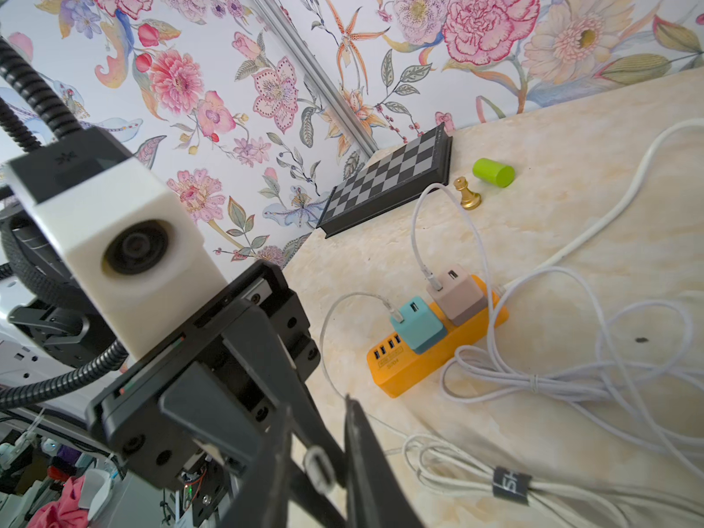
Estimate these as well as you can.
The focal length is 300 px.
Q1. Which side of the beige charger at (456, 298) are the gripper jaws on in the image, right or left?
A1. Left.

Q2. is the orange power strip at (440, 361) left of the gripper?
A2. No.

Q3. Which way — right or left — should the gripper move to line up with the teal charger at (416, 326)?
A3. Right.

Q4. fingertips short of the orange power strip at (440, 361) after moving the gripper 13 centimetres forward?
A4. Yes.

